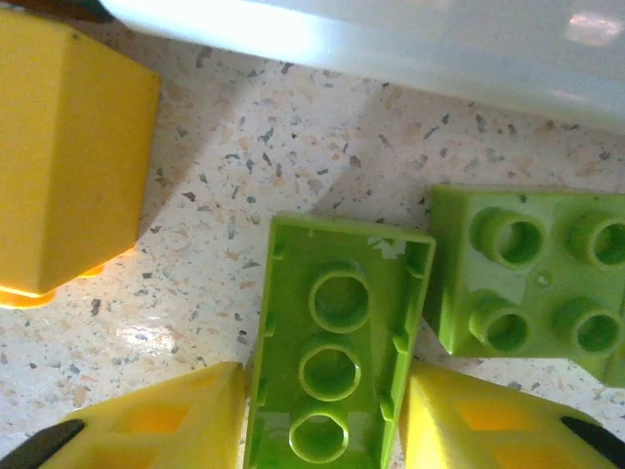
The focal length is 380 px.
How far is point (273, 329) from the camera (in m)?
0.079
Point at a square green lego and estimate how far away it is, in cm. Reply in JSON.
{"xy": [527, 284], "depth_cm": 6.7}
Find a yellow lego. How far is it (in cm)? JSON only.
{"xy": [67, 147], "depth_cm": 5.4}
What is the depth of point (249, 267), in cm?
8.8
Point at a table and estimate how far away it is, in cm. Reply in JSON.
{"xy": [245, 176], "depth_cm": 8.4}
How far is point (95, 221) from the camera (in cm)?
6.5
